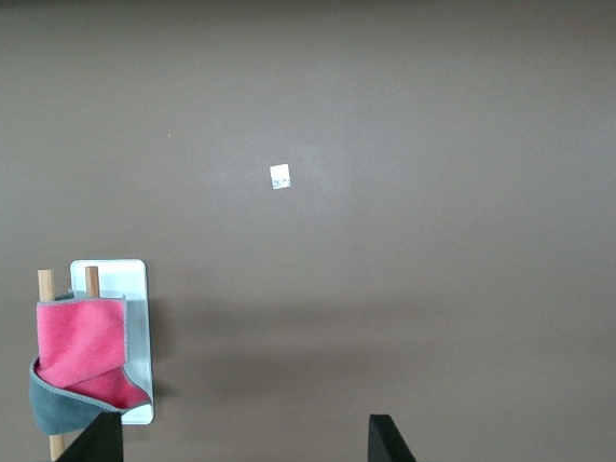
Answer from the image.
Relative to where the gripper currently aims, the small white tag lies 1.6 centimeters to the right and 15.0 centimeters up.
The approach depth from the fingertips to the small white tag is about 41.8 centimeters.
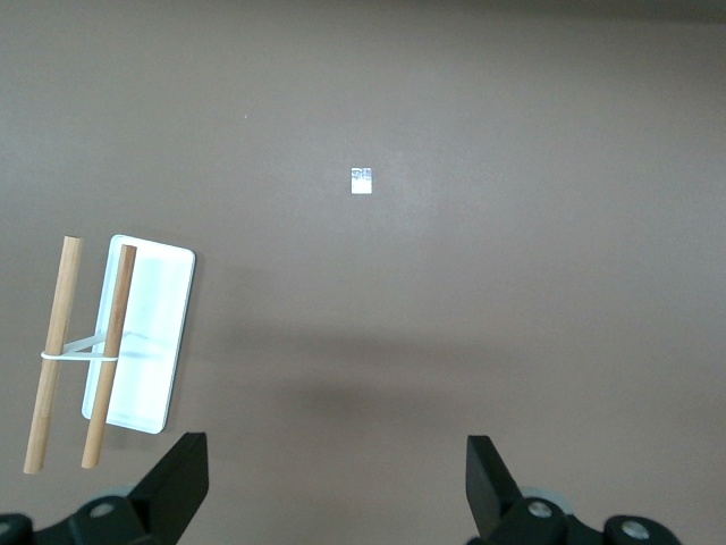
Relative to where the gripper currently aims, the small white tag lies 0.3 centimeters to the right and 15.2 centimeters up.
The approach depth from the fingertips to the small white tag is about 38.6 centimeters.
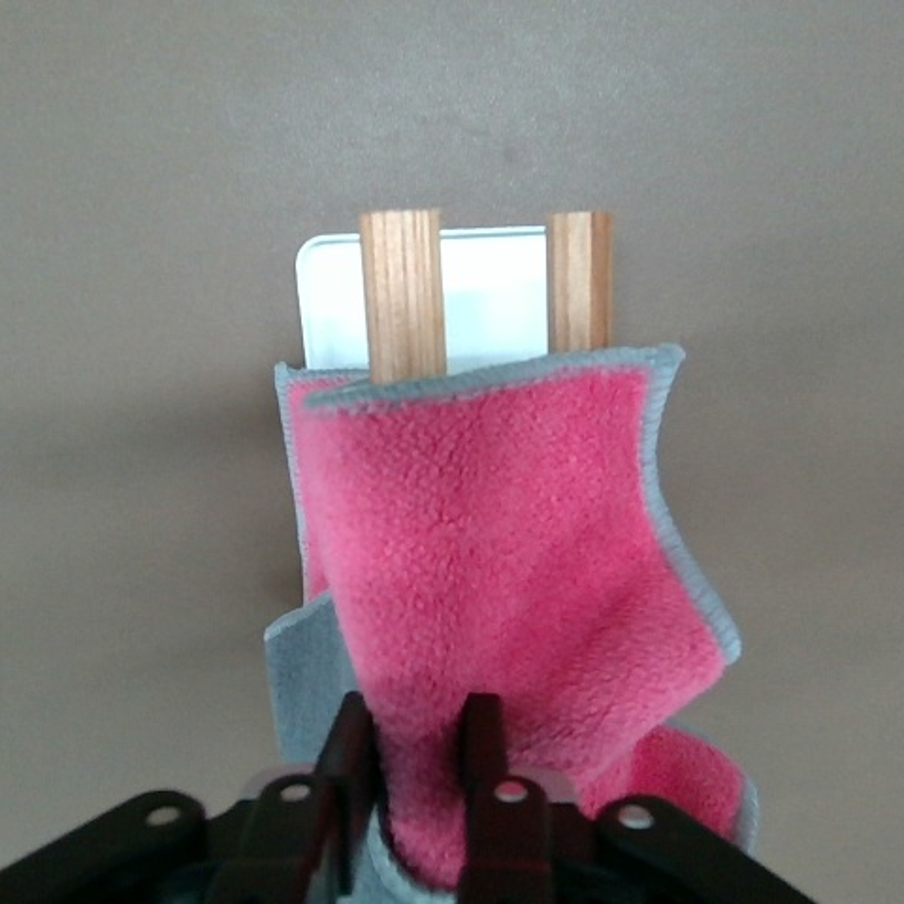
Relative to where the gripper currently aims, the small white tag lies 1.9 centimeters to the right and 12.1 centimeters up.
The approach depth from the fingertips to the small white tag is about 10.1 centimeters.
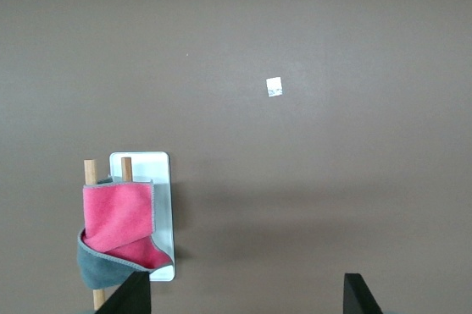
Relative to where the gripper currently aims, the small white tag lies 1.6 centimeters to the right and 15.0 centimeters up.
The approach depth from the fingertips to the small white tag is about 41.9 centimeters.
